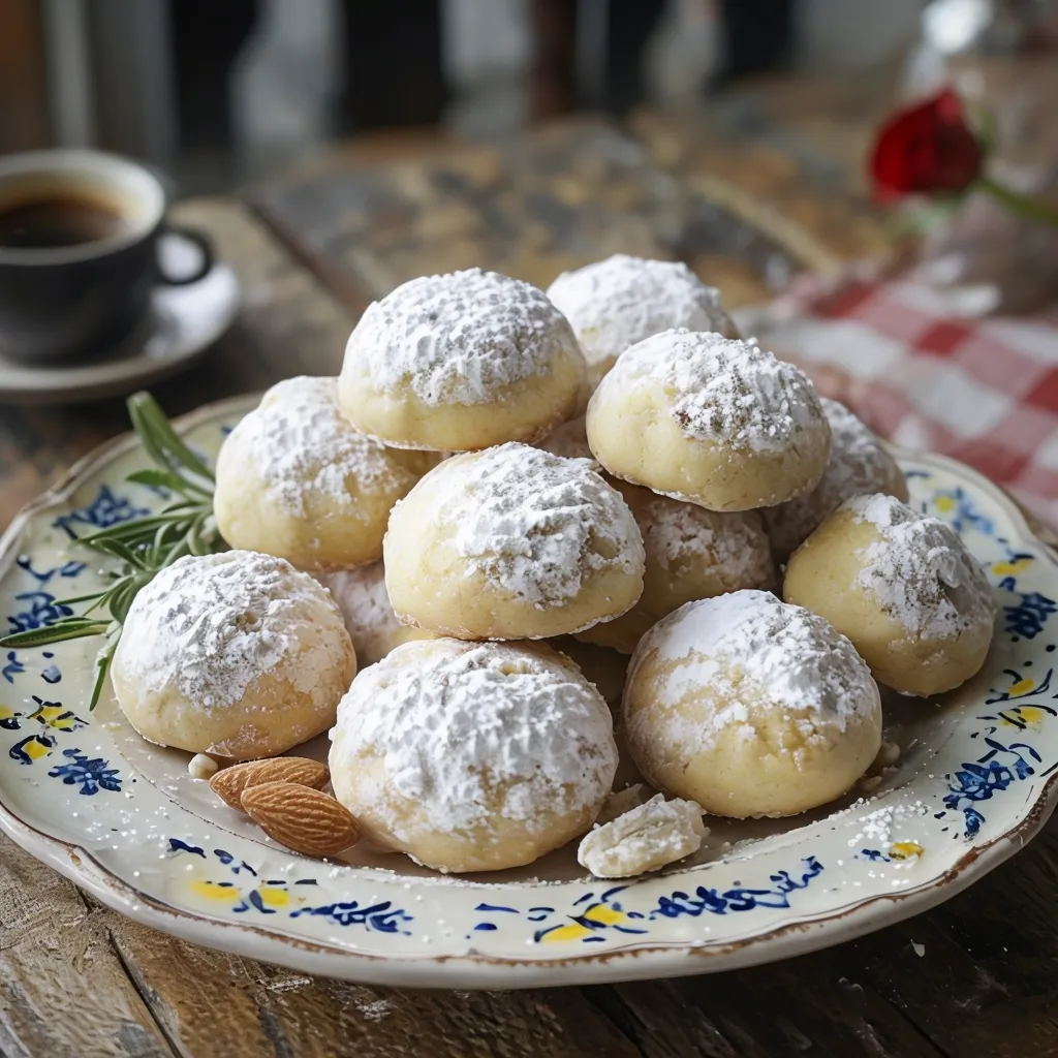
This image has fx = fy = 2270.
<question>how far away is the whole almond seen at x=302, y=818 from the camera in this shot</question>
<answer>43.0 centimetres</answer>
<question>Is the powdered sugar cookie seen at x=473, y=753 less than 100 centimetres out from the lens? Reply YES or NO.</question>
<answer>YES</answer>
<question>Depth estimate for the stack of cookies, please.</question>
<answer>43.4 centimetres</answer>
<question>How much distance separates the camera from point x=329, y=416?</question>
<answer>48.0 centimetres</answer>
<question>distance camera point x=766, y=410</question>
<answer>45.2 centimetres</answer>
<question>In this picture, how far from the camera is point x=848, y=799?</question>
<answer>44.6 centimetres</answer>
